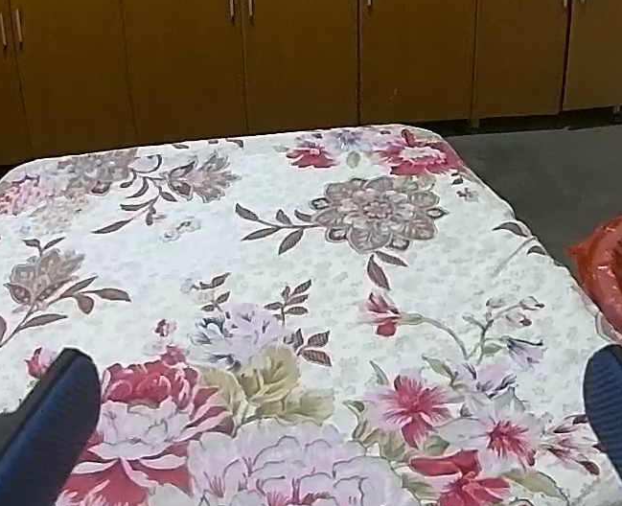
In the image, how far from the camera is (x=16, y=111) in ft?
5.821

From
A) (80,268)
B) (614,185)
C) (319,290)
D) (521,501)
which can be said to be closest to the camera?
(521,501)

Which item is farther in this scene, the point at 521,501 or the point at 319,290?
the point at 319,290

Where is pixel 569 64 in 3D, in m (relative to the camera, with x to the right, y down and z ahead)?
(0.979, -0.700, 1.993)

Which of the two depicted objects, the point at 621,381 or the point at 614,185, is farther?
the point at 614,185

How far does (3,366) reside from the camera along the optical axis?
38.1 centimetres

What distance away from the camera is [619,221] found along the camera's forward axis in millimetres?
529

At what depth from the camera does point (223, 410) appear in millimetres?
349

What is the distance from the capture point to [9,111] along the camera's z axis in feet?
5.802

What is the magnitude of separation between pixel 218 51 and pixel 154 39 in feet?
0.688

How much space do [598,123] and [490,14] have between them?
0.722 metres

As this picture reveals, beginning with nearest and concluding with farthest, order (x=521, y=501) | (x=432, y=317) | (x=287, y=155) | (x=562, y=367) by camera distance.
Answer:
(x=521, y=501), (x=562, y=367), (x=432, y=317), (x=287, y=155)

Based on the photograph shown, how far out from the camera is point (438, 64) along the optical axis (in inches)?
75.82

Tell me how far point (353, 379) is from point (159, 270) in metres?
0.206

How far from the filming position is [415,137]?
72.6cm

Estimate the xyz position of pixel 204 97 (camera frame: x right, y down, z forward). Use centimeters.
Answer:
(-35.3, -50.5, 186.3)

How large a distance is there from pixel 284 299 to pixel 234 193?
0.196 meters

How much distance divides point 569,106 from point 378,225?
74.54 inches

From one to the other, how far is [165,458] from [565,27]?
6.928 feet

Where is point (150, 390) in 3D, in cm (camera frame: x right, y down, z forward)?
(-10.4, 9.0, 36.6)

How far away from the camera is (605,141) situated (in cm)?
203.7

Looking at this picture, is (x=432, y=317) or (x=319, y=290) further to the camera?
(x=319, y=290)

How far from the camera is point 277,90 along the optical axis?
6.202ft
